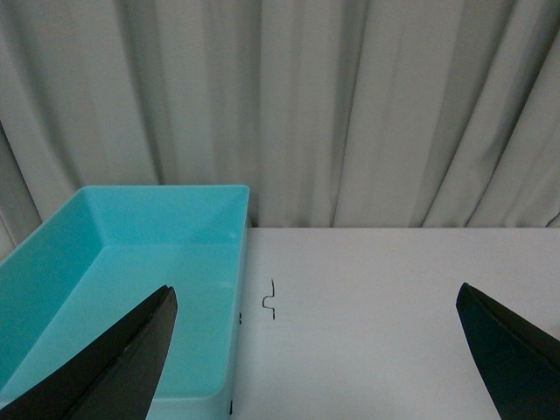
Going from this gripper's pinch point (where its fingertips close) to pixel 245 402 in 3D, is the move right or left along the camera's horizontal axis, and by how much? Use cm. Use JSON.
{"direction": "left", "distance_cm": 4.3}

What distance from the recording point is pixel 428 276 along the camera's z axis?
507 millimetres

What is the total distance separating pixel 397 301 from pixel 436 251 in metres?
0.141

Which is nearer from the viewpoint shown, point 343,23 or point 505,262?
point 343,23

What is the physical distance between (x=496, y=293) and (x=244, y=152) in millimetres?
411

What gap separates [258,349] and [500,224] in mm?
479

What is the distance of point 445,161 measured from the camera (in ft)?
1.748

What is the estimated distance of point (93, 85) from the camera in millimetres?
454

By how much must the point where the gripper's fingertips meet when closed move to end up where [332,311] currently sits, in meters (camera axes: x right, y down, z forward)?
(0.058, 0.101, 0.345)

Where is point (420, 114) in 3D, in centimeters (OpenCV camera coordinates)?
(19.1, -13.7, 47.2)

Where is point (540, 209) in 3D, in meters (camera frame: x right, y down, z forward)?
(0.441, -0.009, 0.585)

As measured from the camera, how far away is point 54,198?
0.559 metres

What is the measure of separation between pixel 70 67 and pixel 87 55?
0.115 ft

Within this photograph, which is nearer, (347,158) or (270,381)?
(270,381)

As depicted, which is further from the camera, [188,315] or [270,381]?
[188,315]

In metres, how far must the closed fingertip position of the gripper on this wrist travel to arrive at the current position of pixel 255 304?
0.367

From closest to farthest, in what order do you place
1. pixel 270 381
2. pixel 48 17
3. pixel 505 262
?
pixel 270 381 → pixel 48 17 → pixel 505 262

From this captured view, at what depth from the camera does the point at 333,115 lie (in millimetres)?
489

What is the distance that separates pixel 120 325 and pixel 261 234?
507 millimetres

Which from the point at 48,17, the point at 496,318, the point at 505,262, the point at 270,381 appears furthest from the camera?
the point at 505,262

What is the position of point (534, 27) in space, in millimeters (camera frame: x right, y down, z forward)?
(305, -225, 416)

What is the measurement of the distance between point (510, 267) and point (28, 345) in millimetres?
649

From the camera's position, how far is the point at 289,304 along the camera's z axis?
45.5 centimetres

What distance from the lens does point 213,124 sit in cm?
48.9

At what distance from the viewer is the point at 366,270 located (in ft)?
1.681

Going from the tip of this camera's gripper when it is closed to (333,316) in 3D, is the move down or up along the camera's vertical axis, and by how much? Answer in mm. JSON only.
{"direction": "down", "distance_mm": 106}

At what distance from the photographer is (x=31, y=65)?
442 millimetres
